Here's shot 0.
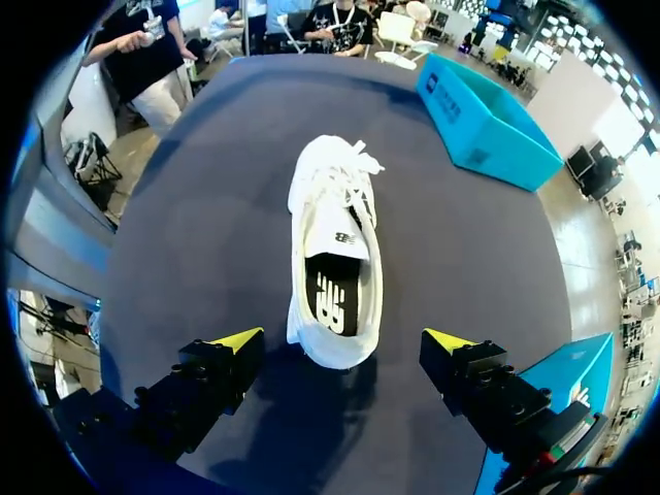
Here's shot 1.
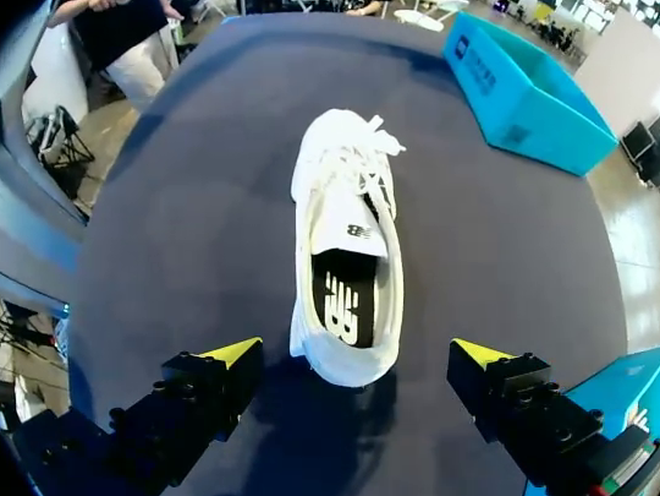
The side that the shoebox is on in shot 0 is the right.
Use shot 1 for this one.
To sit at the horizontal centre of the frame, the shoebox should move left.
